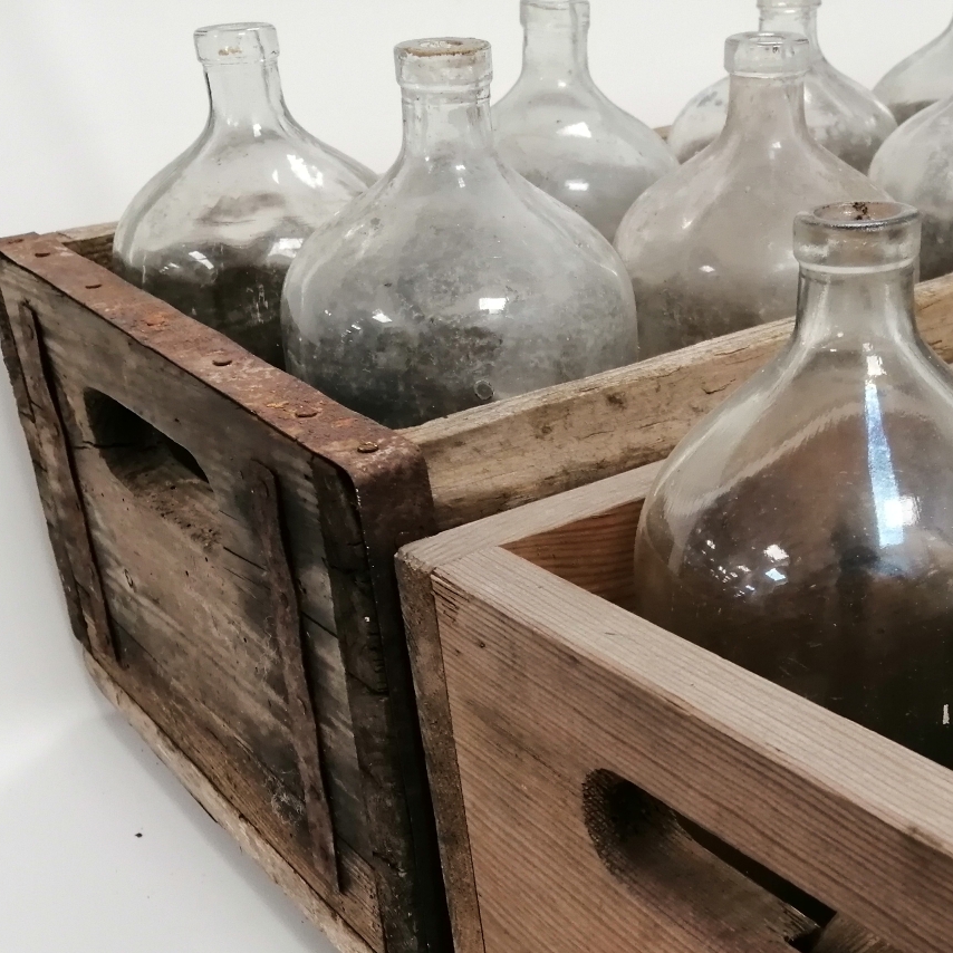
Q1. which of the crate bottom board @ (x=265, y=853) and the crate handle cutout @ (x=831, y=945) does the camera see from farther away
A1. crate bottom board

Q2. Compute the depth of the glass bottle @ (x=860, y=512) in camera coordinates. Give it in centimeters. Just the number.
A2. 56.3

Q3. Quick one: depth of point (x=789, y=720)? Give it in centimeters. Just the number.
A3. 51.0

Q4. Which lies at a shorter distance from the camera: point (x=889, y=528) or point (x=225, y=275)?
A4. point (x=889, y=528)

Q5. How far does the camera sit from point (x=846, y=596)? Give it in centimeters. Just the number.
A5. 56.5

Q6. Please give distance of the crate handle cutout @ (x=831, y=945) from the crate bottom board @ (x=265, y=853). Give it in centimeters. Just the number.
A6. 28.1

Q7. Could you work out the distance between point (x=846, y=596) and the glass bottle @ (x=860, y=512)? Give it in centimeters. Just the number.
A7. 2.1

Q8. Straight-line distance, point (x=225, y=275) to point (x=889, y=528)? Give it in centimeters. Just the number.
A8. 31.2

